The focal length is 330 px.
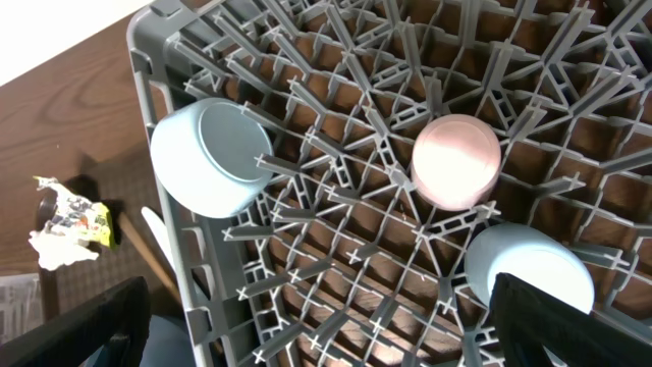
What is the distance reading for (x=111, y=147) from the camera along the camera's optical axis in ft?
1.609

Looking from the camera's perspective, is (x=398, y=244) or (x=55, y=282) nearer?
(x=398, y=244)

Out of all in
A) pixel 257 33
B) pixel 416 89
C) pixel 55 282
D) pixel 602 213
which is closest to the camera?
pixel 602 213

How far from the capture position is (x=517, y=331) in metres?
0.076

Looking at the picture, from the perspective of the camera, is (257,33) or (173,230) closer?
(173,230)

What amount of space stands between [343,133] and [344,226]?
0.101 meters

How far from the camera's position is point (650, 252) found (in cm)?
26.5

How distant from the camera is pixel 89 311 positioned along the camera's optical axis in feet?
0.226

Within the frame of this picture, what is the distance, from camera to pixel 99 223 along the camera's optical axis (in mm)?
460

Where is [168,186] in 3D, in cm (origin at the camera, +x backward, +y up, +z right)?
(-28.4, -0.4, -13.3)

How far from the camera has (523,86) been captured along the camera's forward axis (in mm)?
303

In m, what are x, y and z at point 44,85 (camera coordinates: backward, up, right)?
(-0.565, 0.167, -0.481)

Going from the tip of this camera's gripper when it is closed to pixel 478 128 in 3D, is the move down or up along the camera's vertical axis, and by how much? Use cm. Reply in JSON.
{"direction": "up", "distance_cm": 7.1}

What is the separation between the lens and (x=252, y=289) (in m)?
0.295

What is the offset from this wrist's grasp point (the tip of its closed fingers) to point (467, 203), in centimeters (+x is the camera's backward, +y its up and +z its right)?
(-16.8, 1.8, 11.5)

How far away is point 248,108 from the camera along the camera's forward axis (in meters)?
0.311

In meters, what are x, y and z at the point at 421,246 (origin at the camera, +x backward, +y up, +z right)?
(-0.319, -0.062, 0.095)

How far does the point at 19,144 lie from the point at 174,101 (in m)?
0.396

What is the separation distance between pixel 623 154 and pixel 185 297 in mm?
394

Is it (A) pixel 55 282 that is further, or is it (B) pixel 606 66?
(A) pixel 55 282

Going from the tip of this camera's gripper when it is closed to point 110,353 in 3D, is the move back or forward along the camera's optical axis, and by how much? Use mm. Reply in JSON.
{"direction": "back", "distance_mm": 21}

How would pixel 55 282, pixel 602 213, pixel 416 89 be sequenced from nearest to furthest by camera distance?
pixel 602 213
pixel 416 89
pixel 55 282

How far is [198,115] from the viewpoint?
0.286m

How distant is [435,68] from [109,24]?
1.681 feet

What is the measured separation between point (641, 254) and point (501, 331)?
282mm

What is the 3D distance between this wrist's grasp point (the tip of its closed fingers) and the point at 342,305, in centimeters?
26.6

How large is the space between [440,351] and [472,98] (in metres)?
0.241
